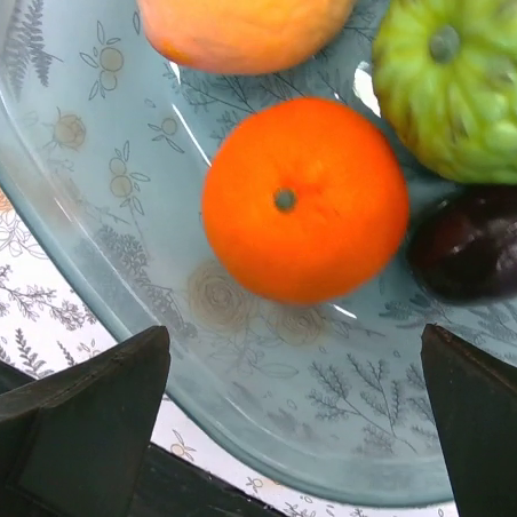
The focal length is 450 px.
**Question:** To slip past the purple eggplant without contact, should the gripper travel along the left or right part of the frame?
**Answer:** left

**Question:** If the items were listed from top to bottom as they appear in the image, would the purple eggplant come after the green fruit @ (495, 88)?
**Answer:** yes

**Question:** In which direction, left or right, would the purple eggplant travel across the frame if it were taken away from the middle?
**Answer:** right

